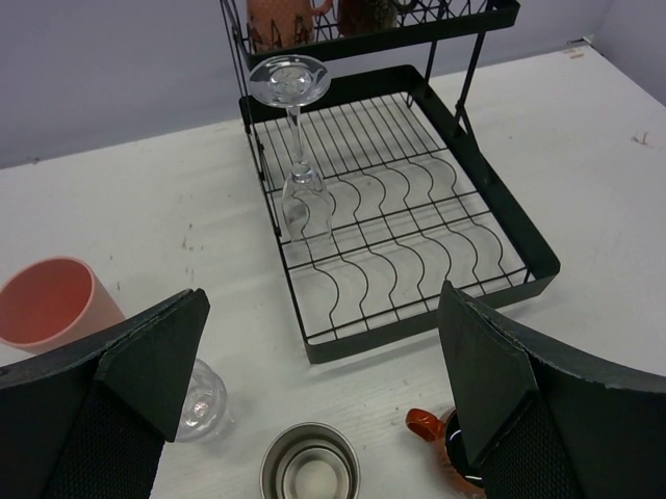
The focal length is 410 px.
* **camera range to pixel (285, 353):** 0.448 m.
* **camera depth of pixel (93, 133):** 0.650 m.
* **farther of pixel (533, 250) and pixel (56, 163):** Pixel (56, 163).
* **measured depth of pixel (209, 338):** 0.458 m.
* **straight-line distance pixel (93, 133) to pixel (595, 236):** 0.766 m.
